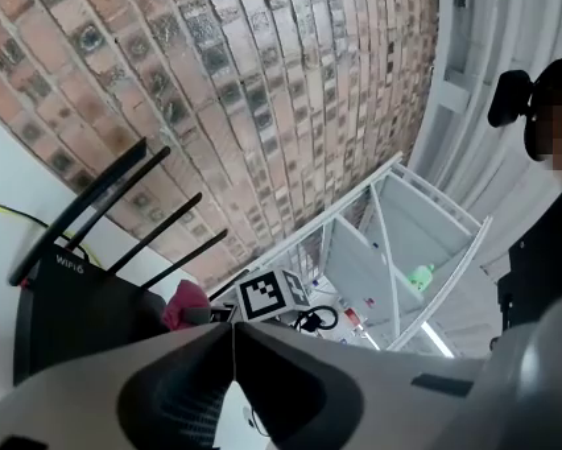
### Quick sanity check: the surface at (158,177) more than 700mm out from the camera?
no

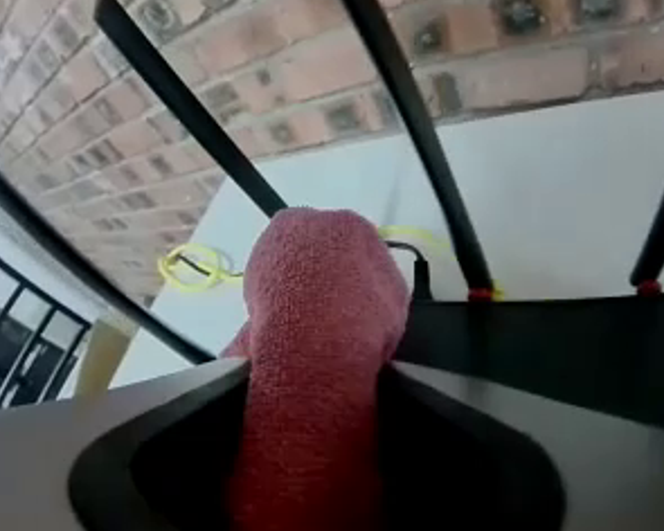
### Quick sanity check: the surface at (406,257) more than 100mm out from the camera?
yes

